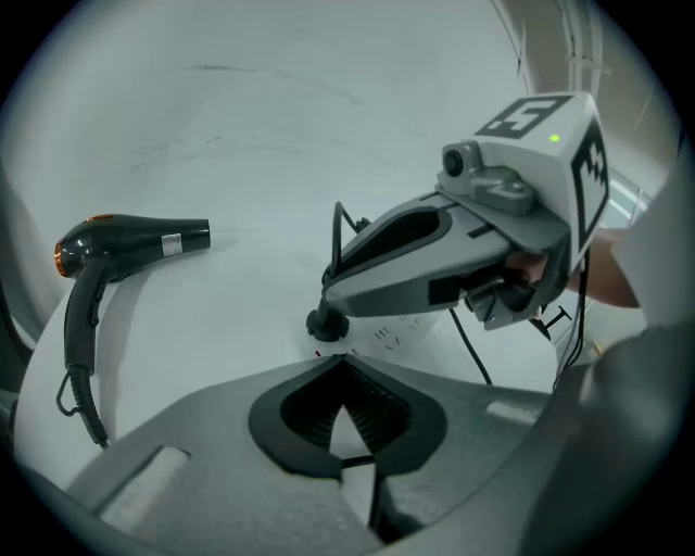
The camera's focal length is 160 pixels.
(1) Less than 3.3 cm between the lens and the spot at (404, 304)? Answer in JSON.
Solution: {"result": false}
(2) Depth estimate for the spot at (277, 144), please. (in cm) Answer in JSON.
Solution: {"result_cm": 24.4}
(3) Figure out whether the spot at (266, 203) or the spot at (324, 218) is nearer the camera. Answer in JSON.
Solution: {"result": "spot at (266, 203)"}
